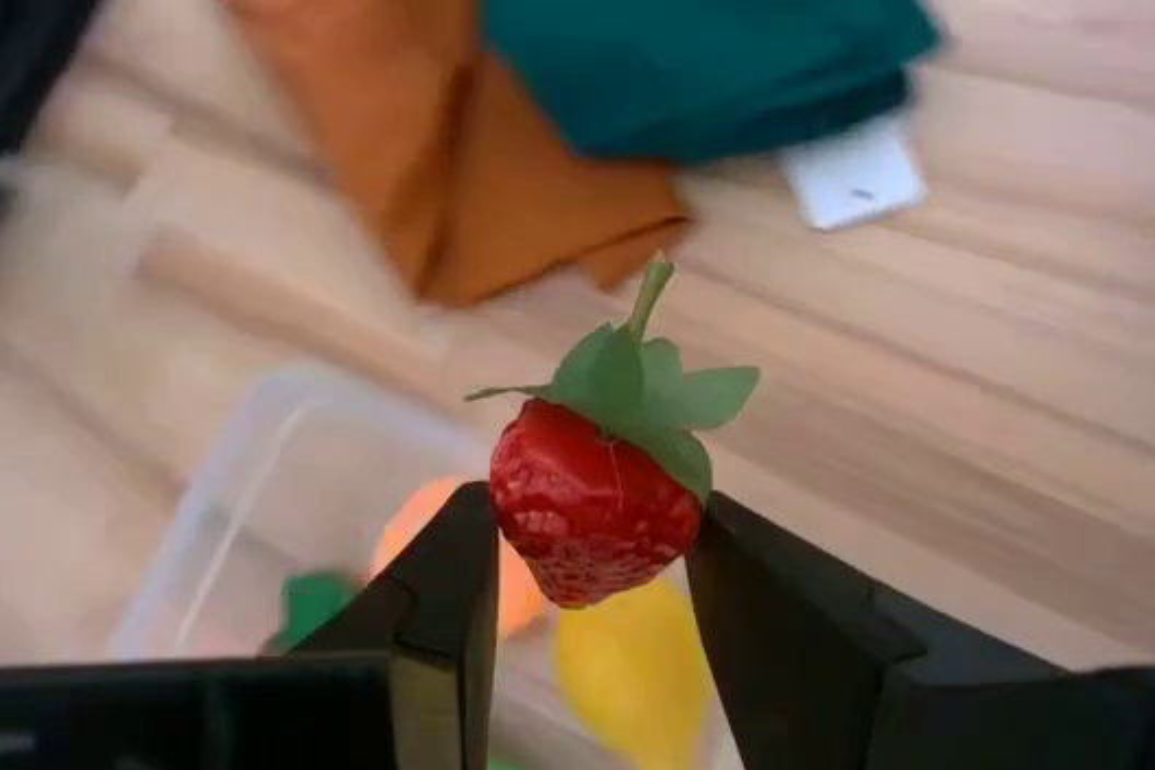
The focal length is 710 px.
### To narrow the gap between the white tag seen at (854, 173) and the red toy strawberry seen at (600, 460) by nudging only the red toy strawberry seen at (600, 460), which side of the red toy strawberry seen at (600, 460) do you touch, right or left, in the camera's view?
[A] right [B] left
B

### Quick one: tapping the red toy strawberry seen at (600, 460) to move it nearer the white tag seen at (854, 173). right or left side, as seen in the image?
[A] right [B] left
B

